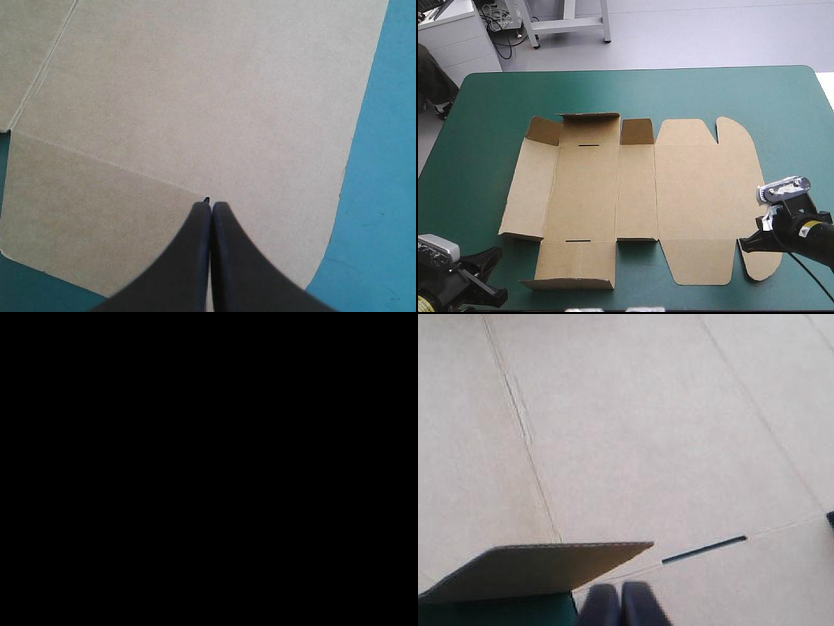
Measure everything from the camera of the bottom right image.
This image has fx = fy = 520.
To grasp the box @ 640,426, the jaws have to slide right.
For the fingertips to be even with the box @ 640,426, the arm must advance 10.7in.
